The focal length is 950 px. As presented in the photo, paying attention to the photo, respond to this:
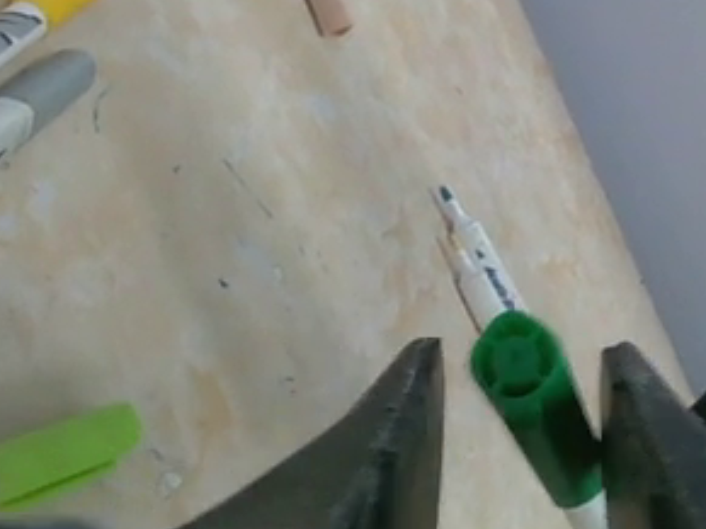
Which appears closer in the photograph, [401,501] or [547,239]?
[401,501]

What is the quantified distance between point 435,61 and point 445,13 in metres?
0.048

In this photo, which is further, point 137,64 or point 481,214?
point 481,214

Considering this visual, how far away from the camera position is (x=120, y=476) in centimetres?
22.9

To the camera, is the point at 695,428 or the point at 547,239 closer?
the point at 695,428

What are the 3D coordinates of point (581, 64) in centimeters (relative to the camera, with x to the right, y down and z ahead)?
(16.4, -14.4, 66.5)

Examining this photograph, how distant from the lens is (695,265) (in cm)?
65.4

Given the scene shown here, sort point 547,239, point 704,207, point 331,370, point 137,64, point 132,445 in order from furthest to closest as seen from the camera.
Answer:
1. point 704,207
2. point 547,239
3. point 331,370
4. point 137,64
5. point 132,445

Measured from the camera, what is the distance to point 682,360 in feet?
2.181

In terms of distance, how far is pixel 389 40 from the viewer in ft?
1.422

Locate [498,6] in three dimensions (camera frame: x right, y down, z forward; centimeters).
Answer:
(9.1, -16.2, 58.3)

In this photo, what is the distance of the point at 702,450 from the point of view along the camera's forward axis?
0.307 feet

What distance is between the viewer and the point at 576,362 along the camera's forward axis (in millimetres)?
472

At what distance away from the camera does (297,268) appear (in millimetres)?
312

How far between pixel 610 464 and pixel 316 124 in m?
0.275

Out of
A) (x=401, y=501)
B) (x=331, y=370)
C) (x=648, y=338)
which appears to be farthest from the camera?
(x=648, y=338)

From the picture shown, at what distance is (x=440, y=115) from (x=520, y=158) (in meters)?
0.086

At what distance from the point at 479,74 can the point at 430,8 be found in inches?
1.83

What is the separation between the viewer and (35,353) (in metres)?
0.223

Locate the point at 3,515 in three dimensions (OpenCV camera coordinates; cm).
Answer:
(-6.6, 4.8, 19.6)

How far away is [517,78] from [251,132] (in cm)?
28.7

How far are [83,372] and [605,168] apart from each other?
51.1cm

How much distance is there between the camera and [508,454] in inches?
14.93
